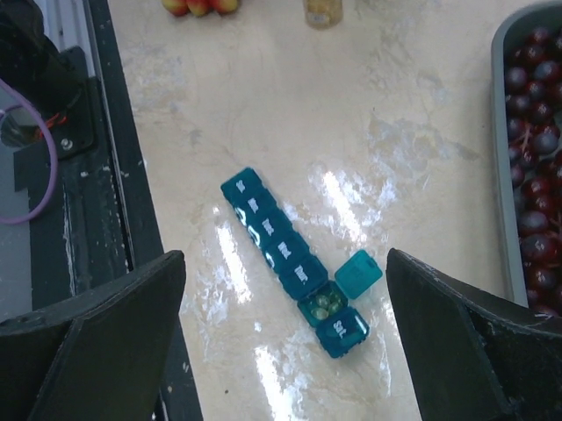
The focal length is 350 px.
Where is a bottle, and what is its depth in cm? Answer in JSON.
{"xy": [325, 13], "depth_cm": 42.8}
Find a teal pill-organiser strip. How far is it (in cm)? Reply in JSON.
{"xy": [340, 326], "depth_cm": 28.5}
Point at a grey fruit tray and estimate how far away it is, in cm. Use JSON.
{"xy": [512, 32], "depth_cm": 32.6}
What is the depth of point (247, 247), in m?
0.35
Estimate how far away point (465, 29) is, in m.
0.41
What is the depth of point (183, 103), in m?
0.45
